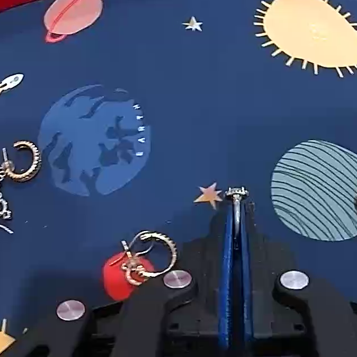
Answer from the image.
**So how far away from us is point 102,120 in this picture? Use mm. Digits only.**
148

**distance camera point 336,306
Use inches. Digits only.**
3

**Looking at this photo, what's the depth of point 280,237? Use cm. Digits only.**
13

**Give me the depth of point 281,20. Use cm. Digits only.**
17

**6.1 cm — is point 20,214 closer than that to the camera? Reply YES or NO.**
NO.

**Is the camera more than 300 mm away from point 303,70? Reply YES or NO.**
NO.

